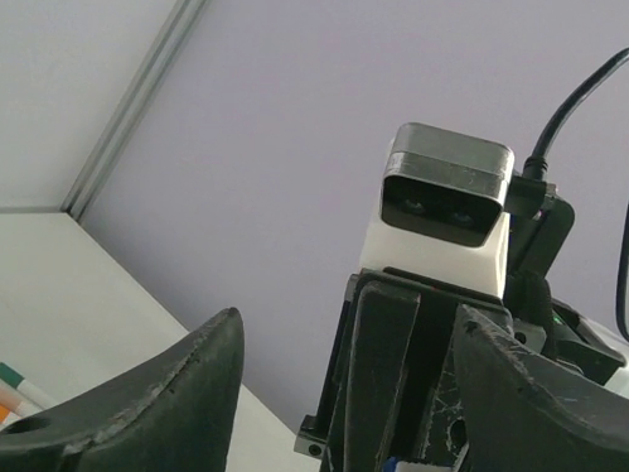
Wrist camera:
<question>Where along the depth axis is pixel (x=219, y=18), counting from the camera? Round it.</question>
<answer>84 centimetres.</answer>
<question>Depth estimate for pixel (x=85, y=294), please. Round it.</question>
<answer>76 centimetres.</answer>
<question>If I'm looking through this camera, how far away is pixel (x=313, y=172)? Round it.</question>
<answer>81 centimetres.</answer>
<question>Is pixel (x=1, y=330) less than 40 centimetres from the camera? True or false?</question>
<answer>False.</answer>
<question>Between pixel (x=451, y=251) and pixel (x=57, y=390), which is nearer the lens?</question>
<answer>Pixel (x=451, y=251).</answer>
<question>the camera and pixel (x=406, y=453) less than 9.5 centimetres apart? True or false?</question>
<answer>False.</answer>
